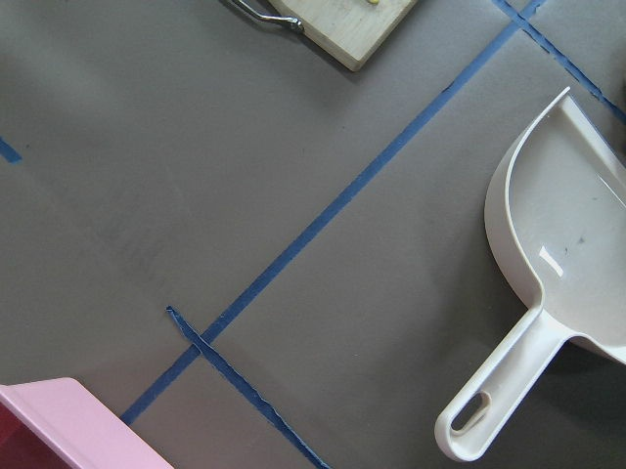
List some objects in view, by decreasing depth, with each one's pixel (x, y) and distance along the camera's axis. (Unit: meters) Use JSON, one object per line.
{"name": "white plastic dustpan", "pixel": [556, 203], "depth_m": 0.389}
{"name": "wooden board", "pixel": [350, 30], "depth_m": 0.382}
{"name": "pink plastic bin", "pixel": [48, 424], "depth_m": 0.255}

